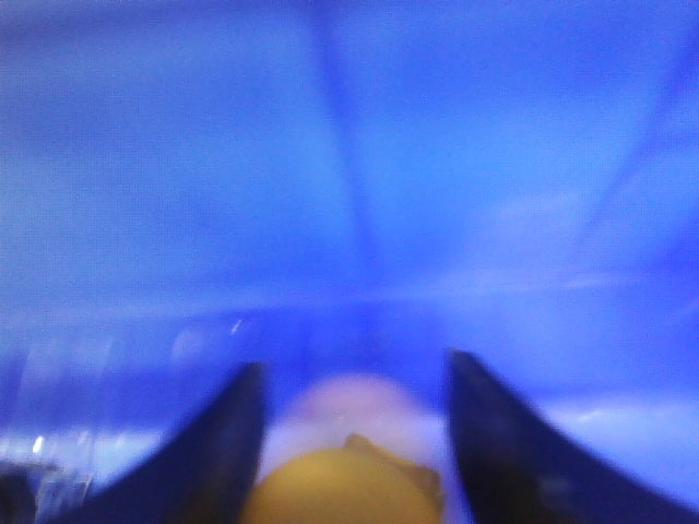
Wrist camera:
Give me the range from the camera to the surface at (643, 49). 101 mm from the camera.
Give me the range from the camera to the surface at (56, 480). 173 mm from the camera.
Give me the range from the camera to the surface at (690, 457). 160 mm from the camera.
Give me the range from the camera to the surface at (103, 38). 94 mm from the camera.
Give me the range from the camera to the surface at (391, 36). 96 mm from the camera.
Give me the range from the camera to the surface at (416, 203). 146 mm from the camera.
